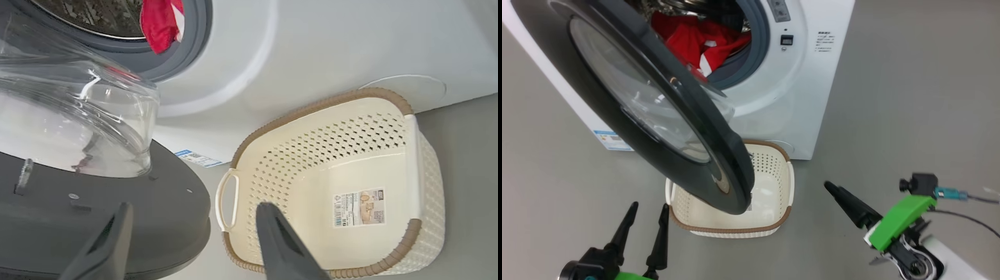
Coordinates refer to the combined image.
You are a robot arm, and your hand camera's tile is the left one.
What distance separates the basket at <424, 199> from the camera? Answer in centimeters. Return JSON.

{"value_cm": 31.3}

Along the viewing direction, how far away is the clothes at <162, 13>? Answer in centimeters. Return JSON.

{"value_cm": 44.4}

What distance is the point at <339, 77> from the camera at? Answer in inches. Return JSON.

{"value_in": 16.1}

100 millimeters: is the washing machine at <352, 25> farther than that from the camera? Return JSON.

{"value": true}

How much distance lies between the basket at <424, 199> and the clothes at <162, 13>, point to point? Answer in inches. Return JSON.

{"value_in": 15.2}

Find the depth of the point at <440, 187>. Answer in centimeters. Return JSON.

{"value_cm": 41.0}

